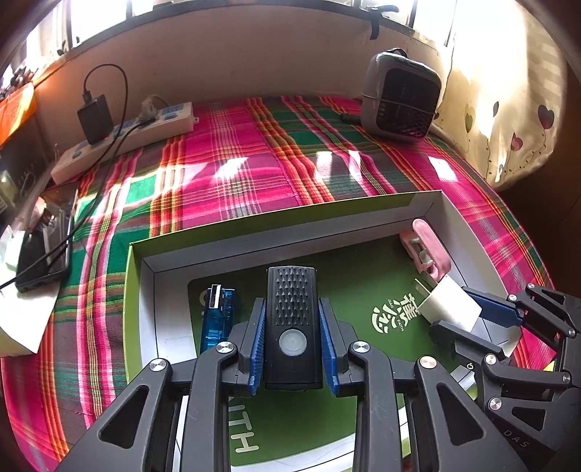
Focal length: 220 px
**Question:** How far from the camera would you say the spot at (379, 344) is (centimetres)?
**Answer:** Approximately 12.1 cm

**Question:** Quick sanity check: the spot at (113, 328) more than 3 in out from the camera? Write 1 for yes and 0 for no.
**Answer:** 1

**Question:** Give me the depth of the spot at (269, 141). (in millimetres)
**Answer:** Approximately 247 mm

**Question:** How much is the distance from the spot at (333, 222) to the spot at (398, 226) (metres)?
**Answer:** Approximately 0.067 m

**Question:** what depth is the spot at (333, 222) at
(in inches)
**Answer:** Approximately 5.9 in

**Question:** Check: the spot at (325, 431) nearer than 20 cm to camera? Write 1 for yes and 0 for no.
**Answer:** 1

